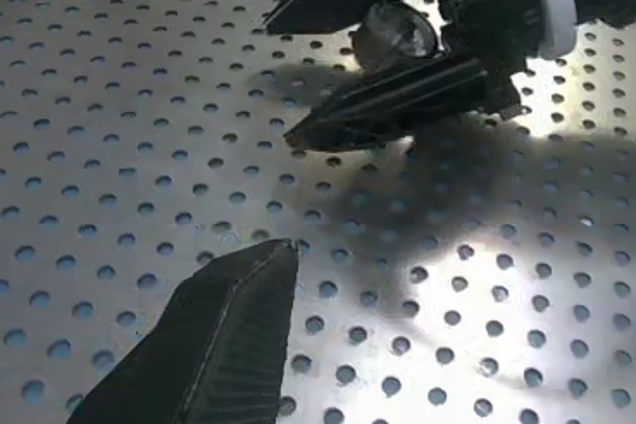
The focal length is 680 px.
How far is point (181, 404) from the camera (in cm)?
6.3
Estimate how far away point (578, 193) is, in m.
0.274
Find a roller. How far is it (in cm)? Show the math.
Location: (399, 38)
Endpoints: (353, 43), (429, 22)
Span in pixels = √((429 - 353)² + (43 - 22)²) = 79 px
Physical span ≈ 3.5 cm
Depth = focal length × physical span / span in pixels = 680 × 3.5 / 79 = 30.1 cm
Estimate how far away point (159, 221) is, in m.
0.243
